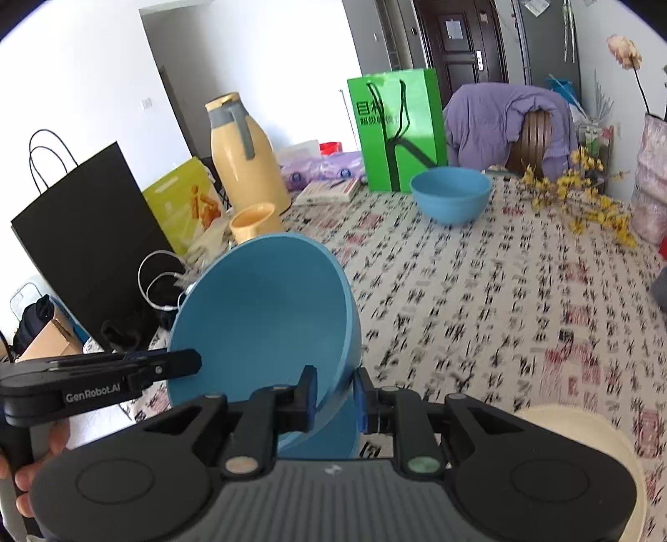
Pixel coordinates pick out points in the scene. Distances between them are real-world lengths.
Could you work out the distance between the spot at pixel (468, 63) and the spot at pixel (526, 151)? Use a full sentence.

The spot at pixel (526, 151) lies at a distance from the spot at pixel (468, 63) of about 377.1 cm.

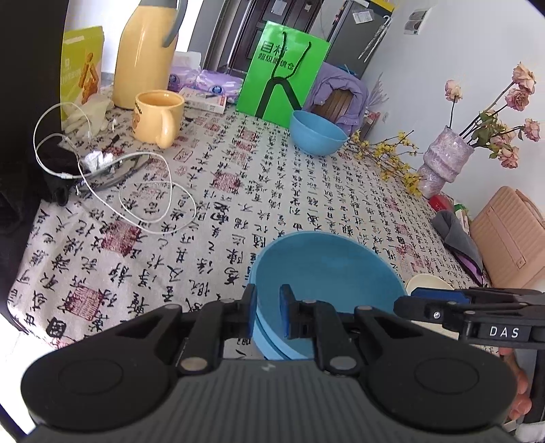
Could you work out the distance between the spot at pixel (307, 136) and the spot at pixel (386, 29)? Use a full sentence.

The spot at pixel (386, 29) lies at a distance from the spot at pixel (307, 136) of about 288.6 cm.

